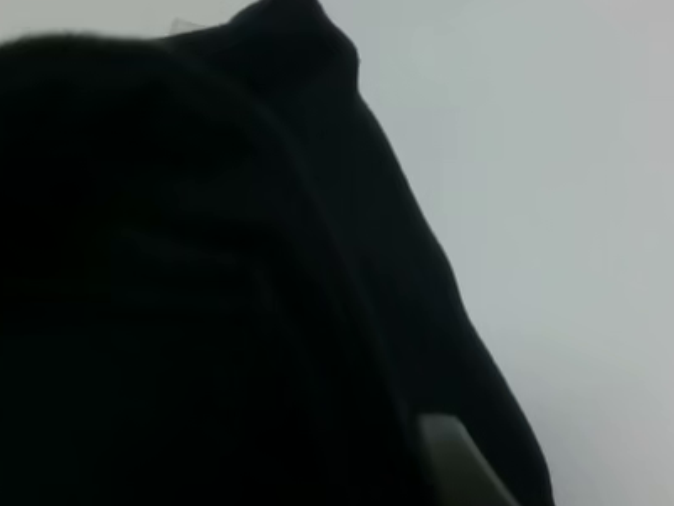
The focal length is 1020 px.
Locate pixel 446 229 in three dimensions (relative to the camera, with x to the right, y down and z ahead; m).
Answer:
(0.028, -0.006, 0.265)

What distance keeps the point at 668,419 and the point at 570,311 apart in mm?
40

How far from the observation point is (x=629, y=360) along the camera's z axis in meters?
0.281

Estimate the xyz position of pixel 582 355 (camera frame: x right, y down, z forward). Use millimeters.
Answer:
(65, 27, 273)

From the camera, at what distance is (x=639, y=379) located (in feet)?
0.921

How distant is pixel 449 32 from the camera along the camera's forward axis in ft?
0.951

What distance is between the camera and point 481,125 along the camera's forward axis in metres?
0.283

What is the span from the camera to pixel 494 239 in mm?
272

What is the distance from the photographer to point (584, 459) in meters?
0.262

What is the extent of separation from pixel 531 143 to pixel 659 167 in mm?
50

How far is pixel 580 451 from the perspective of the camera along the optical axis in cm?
26.2

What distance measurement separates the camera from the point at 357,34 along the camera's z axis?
27.2 cm

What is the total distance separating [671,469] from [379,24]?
142 millimetres

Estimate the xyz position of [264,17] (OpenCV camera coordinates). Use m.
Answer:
(-0.018, -0.060, 0.258)

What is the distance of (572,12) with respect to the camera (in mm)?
320

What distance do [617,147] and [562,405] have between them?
8.8 centimetres

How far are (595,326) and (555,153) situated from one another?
5.1 centimetres
